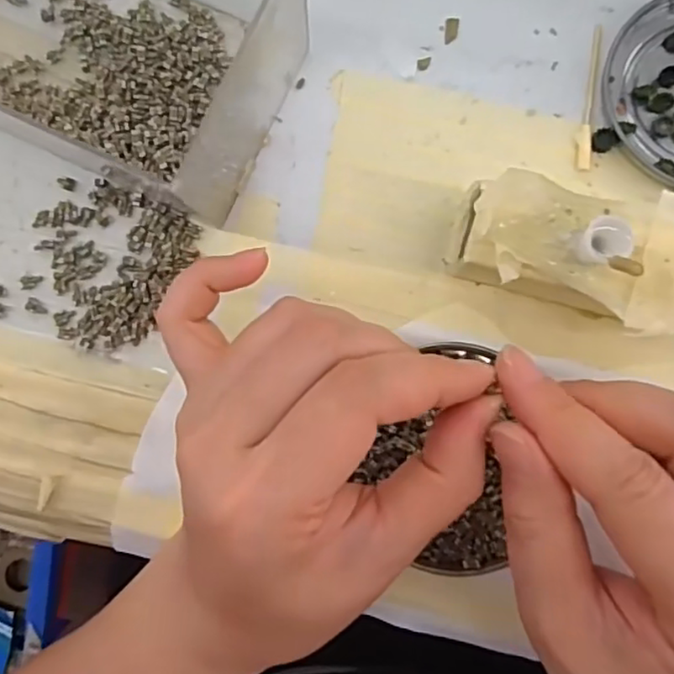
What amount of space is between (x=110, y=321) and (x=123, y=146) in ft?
0.23

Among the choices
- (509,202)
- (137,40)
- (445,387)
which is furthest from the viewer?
(137,40)

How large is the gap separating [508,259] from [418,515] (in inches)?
3.26

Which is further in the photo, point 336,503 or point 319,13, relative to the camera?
point 319,13

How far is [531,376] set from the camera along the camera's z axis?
0.581ft

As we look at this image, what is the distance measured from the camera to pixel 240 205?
0.811ft

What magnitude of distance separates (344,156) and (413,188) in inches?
1.20

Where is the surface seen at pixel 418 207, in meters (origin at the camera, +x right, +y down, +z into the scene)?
(0.031, -0.052, 0.247)

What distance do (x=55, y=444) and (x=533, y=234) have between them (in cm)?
19.2

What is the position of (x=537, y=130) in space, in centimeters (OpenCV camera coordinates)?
(7.8, -8.2, 24.6)

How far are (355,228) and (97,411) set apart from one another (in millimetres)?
125

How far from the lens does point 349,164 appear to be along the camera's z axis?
0.25 m

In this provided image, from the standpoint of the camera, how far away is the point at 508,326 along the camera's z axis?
0.24 meters

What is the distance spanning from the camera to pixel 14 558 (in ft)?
1.70

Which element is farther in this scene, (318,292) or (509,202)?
(318,292)

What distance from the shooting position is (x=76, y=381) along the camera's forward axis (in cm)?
24.5

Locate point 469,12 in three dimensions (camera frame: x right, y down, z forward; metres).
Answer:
(0.053, -0.132, 0.248)

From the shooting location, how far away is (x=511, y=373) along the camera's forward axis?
7.00 inches

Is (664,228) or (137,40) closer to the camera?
(664,228)

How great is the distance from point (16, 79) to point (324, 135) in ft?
0.43

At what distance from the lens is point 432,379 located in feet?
0.55

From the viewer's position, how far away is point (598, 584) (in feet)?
0.60

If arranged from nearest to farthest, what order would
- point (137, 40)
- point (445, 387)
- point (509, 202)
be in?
point (445, 387)
point (509, 202)
point (137, 40)
